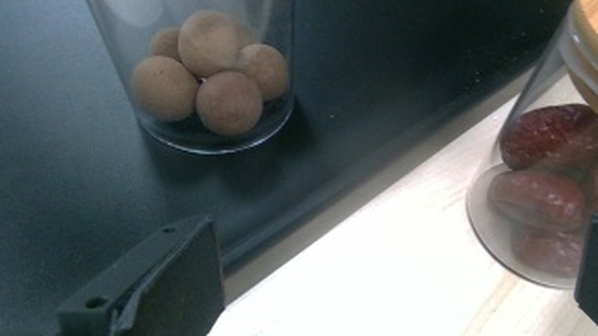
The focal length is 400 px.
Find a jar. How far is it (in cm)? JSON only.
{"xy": [197, 34], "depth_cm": 11.5}
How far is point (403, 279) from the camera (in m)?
0.147
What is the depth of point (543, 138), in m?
0.120
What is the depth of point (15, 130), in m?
0.148
